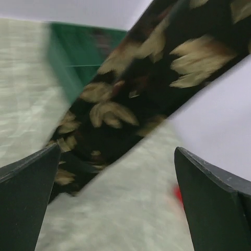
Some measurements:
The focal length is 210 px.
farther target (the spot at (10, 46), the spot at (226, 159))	the spot at (226, 159)
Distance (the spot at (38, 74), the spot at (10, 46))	3.6 inches
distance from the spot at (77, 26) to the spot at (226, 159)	21.1 inches
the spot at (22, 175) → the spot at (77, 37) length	19.1 inches
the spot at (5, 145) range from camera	13.9 inches
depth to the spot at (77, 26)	19.5 inches
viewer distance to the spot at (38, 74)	18.3 inches
